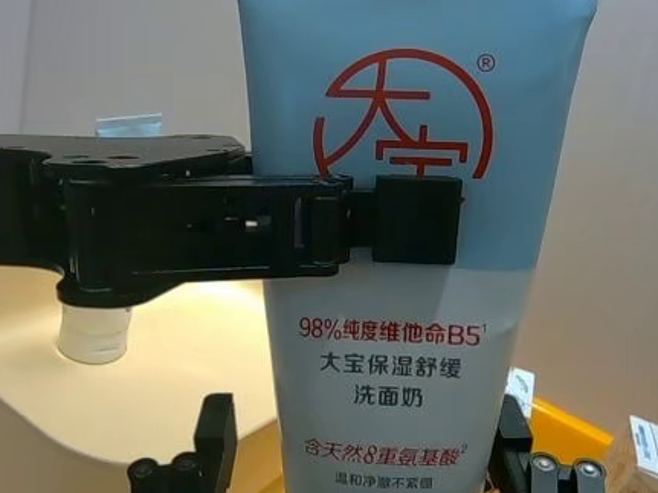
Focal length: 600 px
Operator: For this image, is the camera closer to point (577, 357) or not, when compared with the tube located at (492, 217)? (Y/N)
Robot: N
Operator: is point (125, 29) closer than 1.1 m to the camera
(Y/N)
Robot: Y
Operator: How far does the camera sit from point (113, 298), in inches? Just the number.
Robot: 4.0
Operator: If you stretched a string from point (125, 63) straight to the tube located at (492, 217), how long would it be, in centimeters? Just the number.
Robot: 63.8
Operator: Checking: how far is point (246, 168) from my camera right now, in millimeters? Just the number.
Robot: 131
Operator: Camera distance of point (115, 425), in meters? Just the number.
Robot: 0.376
